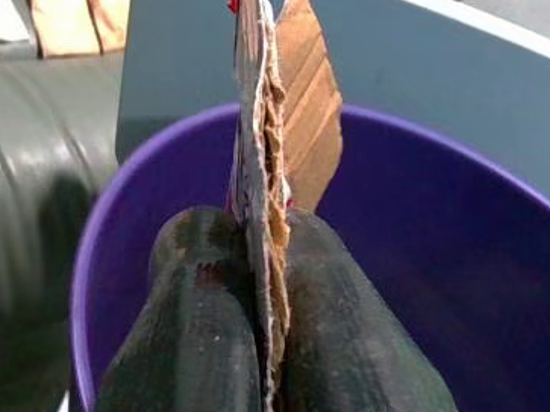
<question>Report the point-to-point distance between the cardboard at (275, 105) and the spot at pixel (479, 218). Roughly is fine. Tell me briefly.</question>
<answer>The distance is about 0.32 metres.</answer>
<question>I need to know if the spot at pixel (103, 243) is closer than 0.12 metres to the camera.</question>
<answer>No</answer>
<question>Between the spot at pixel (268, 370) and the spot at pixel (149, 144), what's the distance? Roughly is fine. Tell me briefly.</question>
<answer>Just about 0.21 metres.</answer>
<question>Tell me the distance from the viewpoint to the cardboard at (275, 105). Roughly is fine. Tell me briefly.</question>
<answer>I'd say 0.08 metres.</answer>
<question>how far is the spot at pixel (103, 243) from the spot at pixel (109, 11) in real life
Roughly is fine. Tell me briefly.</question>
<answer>Straight line: 0.46 metres.</answer>
